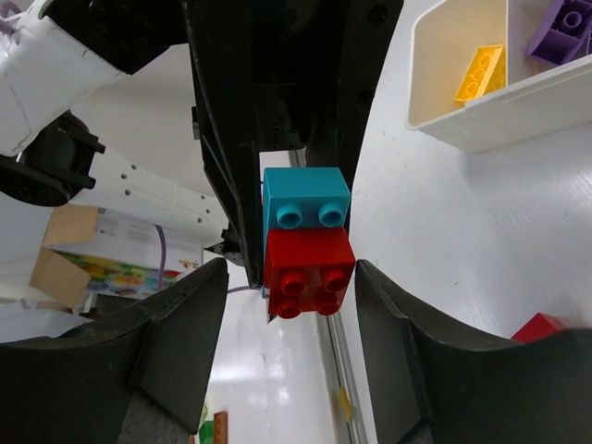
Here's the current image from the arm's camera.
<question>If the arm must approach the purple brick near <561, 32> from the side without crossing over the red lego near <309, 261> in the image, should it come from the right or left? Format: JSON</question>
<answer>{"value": "right"}</answer>
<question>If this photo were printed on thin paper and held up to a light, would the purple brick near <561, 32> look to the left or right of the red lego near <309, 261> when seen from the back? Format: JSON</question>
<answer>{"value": "left"}</answer>
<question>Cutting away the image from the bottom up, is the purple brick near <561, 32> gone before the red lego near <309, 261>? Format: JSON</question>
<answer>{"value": "no"}</answer>
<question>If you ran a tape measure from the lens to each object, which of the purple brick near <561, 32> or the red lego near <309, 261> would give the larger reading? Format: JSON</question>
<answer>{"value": "the purple brick"}</answer>
